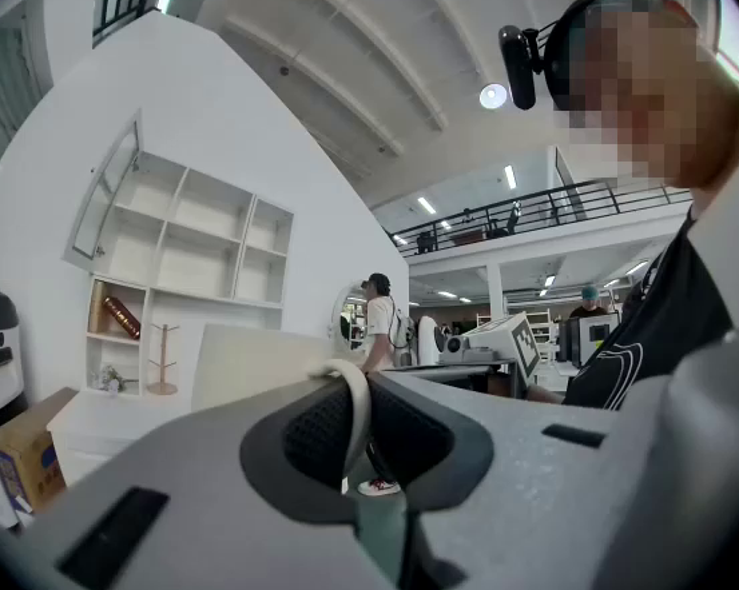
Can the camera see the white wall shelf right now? yes
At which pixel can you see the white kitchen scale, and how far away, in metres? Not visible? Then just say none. none
